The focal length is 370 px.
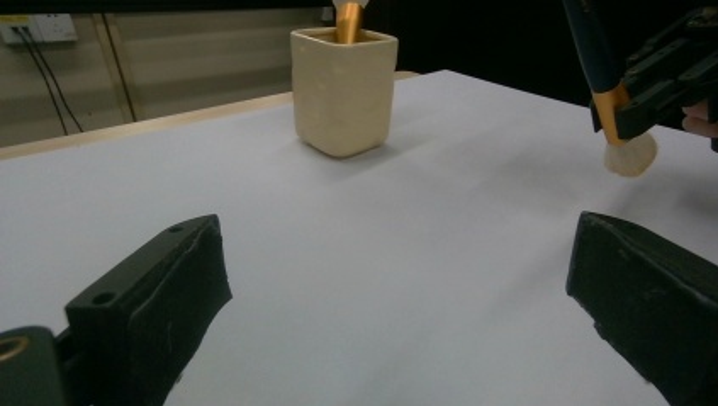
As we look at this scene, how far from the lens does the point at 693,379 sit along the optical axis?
0.061 metres

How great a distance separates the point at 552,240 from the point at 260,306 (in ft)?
0.709

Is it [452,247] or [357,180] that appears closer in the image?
[452,247]

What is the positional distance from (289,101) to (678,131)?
1.788ft

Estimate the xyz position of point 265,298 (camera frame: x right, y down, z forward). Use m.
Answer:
(-0.055, 0.056, 0.217)

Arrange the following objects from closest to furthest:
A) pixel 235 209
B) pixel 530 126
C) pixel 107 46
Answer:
pixel 235 209
pixel 530 126
pixel 107 46

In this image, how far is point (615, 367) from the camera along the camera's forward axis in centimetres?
18.9

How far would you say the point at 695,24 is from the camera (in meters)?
0.260

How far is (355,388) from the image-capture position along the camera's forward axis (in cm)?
17.4

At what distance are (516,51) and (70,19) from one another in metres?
1.308

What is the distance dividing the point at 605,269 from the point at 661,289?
0.014 metres

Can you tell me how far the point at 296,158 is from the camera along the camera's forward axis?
0.367 metres

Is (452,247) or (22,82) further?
(22,82)

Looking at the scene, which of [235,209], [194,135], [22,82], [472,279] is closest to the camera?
[472,279]

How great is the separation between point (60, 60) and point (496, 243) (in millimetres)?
1424

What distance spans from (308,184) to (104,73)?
4.224ft

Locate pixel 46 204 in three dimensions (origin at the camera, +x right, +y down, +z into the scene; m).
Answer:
(-0.240, 0.001, 0.281)

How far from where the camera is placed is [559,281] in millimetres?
241

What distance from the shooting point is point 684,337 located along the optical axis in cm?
6.2

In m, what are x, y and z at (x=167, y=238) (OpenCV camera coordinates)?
(-0.041, 0.008, 0.079)

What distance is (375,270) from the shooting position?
24.0 centimetres

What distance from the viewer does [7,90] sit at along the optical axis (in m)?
1.083
